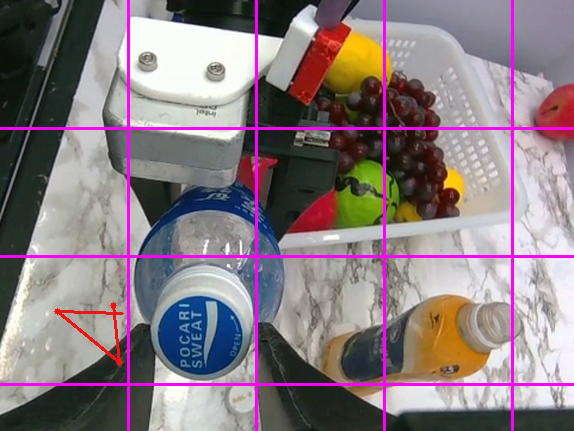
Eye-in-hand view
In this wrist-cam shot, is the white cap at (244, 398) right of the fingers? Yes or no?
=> yes
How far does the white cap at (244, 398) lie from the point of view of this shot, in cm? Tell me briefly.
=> Maybe 45.4 centimeters.
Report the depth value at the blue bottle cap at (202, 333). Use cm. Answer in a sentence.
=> The camera is 13.5 centimeters from the blue bottle cap at (202, 333).
